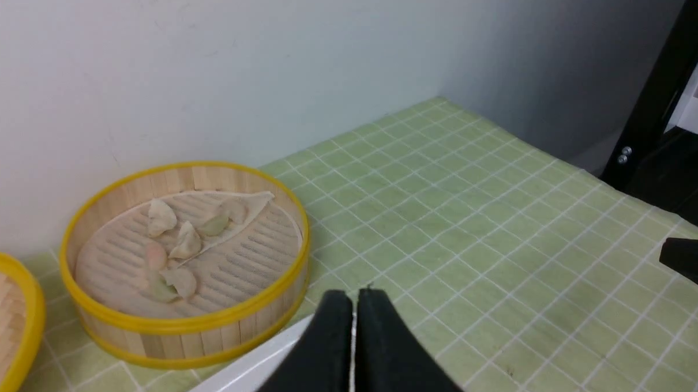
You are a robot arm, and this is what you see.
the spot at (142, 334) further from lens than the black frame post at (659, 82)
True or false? False.
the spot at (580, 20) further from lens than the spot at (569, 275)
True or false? True.
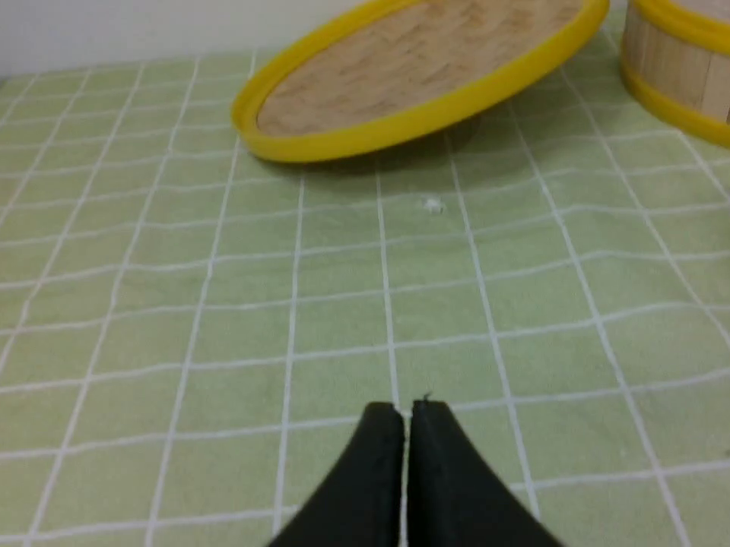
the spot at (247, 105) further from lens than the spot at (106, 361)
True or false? True.
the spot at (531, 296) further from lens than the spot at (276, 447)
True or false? True.
